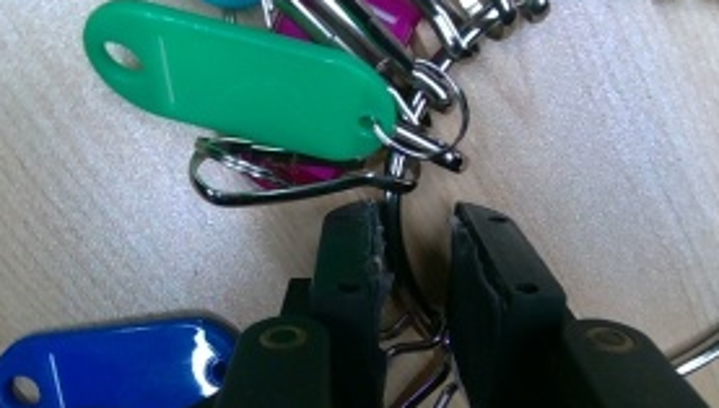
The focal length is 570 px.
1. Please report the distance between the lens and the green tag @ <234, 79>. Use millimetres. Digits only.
84
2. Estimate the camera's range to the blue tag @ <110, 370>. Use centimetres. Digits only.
10.6
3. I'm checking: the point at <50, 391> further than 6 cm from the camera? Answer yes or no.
Yes
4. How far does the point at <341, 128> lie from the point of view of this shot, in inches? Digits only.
3.4
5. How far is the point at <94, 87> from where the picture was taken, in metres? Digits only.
0.097
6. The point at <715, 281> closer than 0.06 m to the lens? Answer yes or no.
No
